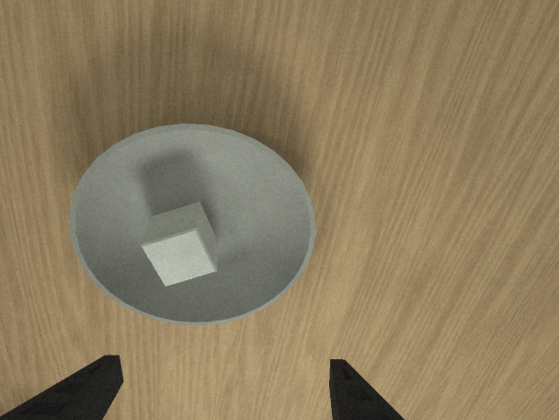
> Camera-wise, the surface at (x=74, y=323) or the block located at (x=181, y=244), which is closer?
The block located at (x=181, y=244).
> How far back from the lens is the surface at (x=266, y=389) (inches)? Round it.
13 inches.
> From this vantage point, how far off is the bowl located at (x=233, y=202) (inches)? Round it.
9 inches.
> From this vantage point, how far off is the surface at (x=49, y=344) (inches)? Round it.
11 inches.
> Between the block located at (x=181, y=244) and the surface at (x=266, y=389), what's the distance (inches)? Round it.
8 inches.
> Estimate depth: the surface at (x=238, y=254). Report lengths in inches. Round it.
10 inches.
> What is the distance between the camera and the surface at (x=197, y=348) (inches)? Round it.
11 inches.
> quick q: the surface at (x=552, y=145) under 4 inches from the cam? Return a boolean.
False
